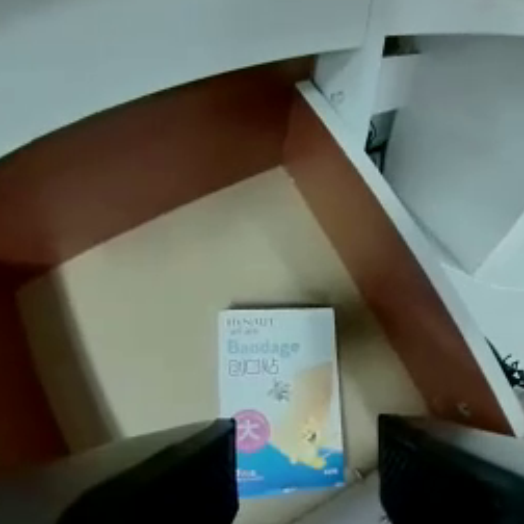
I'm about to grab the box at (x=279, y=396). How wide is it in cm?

9 centimetres

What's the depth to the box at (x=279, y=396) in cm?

21 centimetres

